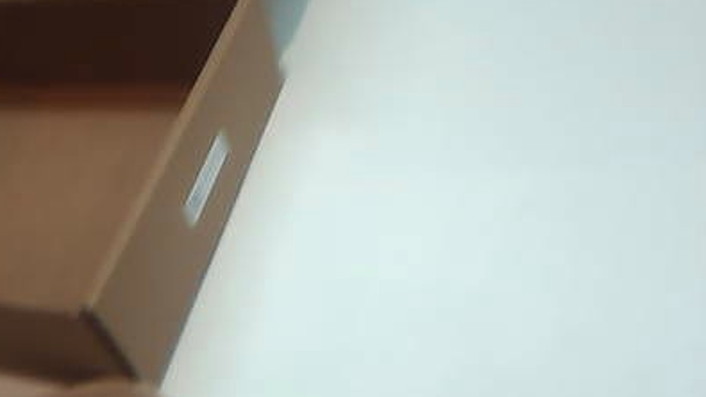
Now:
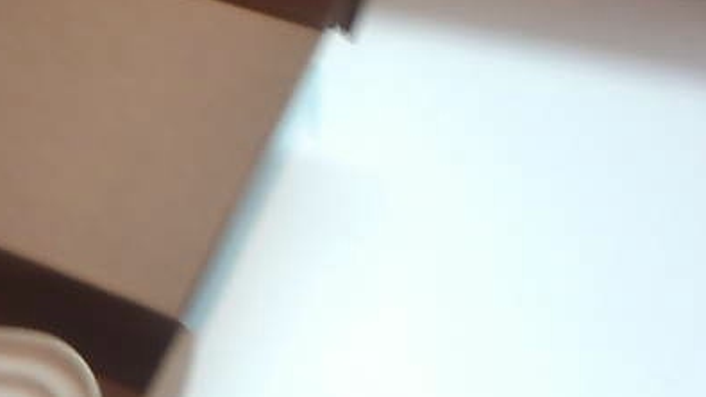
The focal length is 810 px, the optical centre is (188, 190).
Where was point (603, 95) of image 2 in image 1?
out of view
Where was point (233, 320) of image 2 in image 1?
[313, 25]
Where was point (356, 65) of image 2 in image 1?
out of view
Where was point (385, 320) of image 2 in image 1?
out of view
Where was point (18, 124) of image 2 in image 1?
out of view
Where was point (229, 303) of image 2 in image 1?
[308, 16]
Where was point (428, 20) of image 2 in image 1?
out of view
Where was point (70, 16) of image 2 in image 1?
out of view
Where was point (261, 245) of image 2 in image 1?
out of view
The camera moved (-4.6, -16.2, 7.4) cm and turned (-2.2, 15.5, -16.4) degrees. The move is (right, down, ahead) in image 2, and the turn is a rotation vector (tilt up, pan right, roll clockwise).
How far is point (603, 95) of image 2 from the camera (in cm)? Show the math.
Match in image 1: out of view, so can't triangulate
Depth ≈ 50.3 cm
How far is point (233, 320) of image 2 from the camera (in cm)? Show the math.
Match in image 1: (313, 25)
Lens distortion: small
Without the rotation = (313, 25) rotated by (2.2, -15.5, 16.4) degrees = (141, 6)
Parallax in y = 6 - 320 = -314 px
Pixels from centre = 6 - 190 = -184 px
Depth = (focal length · move down - pixels from centre · move ahead) / parallax = (810 · (-16.2) - (-184) · 7.4) / (-314) = (-13122 - (-1361.6)) / (-314) = -11760.4 / (-314) = 37.5 cm
